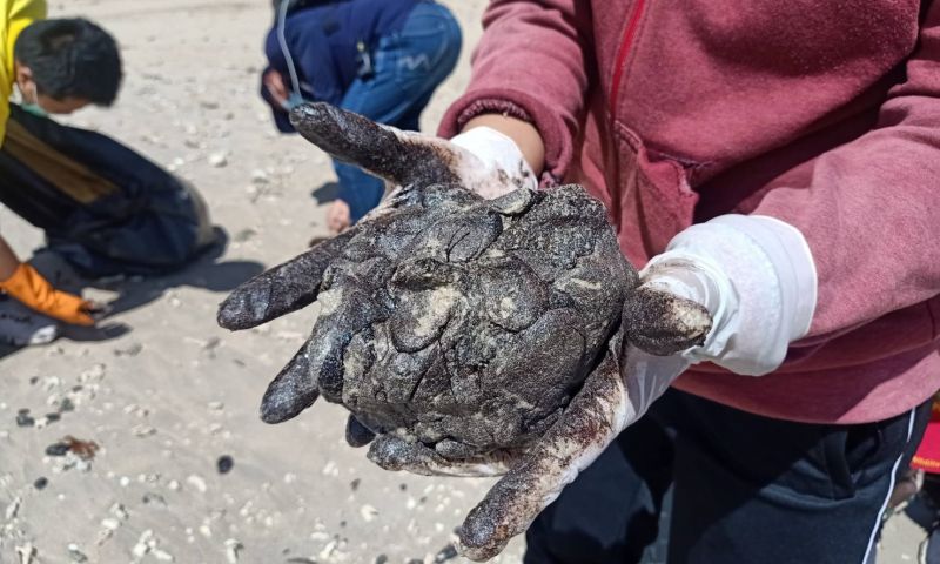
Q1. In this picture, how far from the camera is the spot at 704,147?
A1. 67.4 cm

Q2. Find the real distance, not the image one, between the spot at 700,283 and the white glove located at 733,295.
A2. 2.3 cm

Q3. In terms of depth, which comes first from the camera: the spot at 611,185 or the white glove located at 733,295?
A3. The white glove located at 733,295

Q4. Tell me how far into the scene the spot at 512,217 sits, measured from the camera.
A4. 61.4 cm

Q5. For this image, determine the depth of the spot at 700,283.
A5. 53.2 cm

